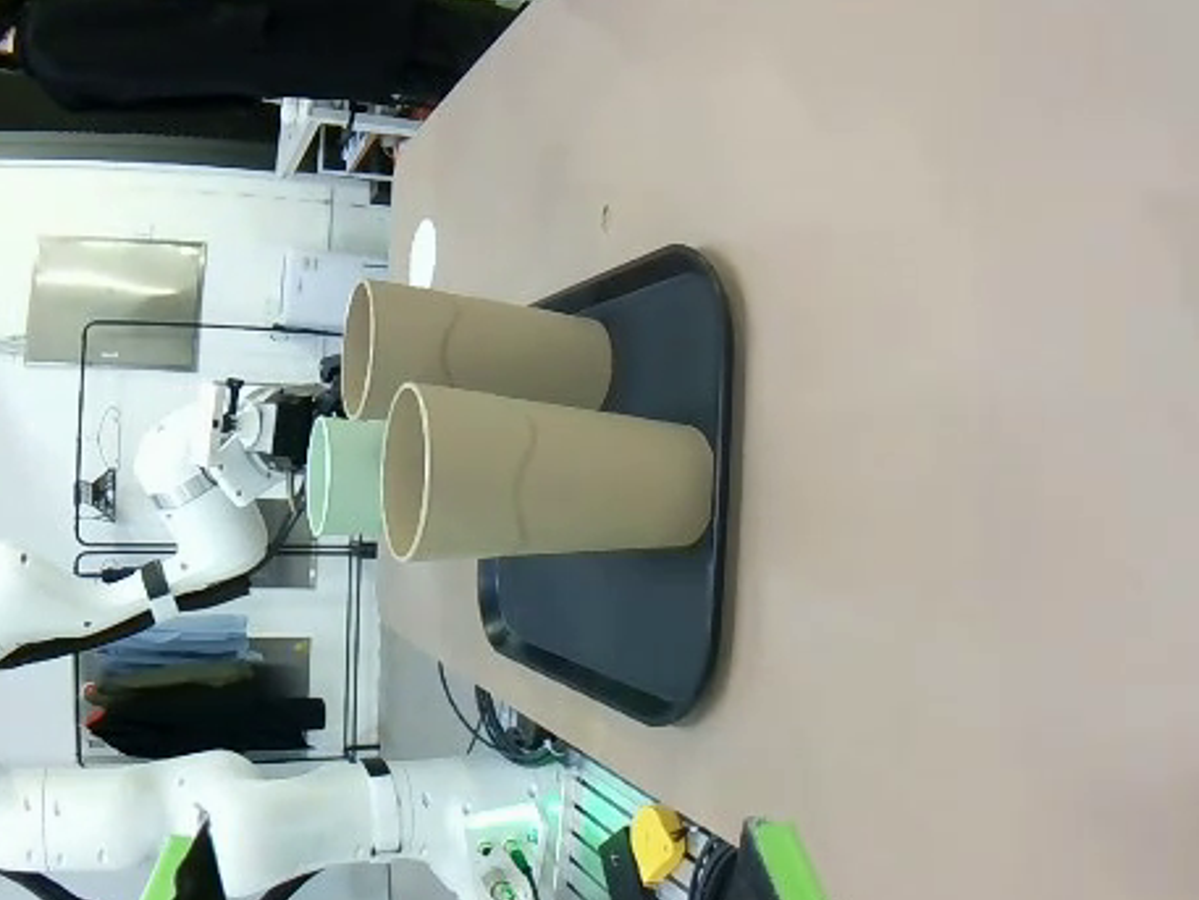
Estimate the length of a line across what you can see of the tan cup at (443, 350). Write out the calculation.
True size ≈ 16.9 cm
Opposite edges: (345, 350), (609, 350)
Size in pixels = 609 − 345 = 264 px
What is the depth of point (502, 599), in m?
0.760
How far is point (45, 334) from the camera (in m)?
4.033
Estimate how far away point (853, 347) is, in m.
0.375
